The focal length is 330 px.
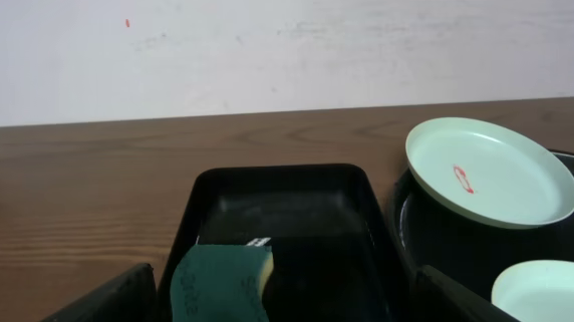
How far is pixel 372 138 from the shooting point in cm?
50.5

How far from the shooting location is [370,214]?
32.9cm

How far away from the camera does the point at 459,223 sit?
13.33 inches

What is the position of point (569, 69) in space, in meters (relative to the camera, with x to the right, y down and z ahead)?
(0.512, -0.165, 0.594)

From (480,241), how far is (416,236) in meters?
0.06

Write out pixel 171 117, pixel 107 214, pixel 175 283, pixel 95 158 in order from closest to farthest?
pixel 175 283, pixel 107 214, pixel 95 158, pixel 171 117

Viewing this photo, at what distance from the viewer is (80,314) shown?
0.209 feet

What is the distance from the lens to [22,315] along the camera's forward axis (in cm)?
26.2

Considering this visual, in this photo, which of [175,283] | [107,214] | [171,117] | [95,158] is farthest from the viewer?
[171,117]

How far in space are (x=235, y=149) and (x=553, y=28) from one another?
57.0 centimetres

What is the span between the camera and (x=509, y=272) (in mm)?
263

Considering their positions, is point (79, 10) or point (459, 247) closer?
point (459, 247)

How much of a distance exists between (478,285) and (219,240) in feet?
0.78

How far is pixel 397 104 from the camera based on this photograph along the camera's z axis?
1.973 feet

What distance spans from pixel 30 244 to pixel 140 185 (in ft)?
0.42

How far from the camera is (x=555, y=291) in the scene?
10.11 inches

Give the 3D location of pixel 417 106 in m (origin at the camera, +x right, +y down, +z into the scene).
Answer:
(0.242, -0.100, 0.605)

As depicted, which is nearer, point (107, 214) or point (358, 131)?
point (107, 214)

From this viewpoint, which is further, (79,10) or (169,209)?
(79,10)

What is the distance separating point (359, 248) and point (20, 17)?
576 millimetres

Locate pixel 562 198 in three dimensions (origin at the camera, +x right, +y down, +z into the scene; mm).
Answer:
(294, 40, 346)

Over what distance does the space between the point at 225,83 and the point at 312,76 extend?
0.15m

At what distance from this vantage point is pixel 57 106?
21.64 inches
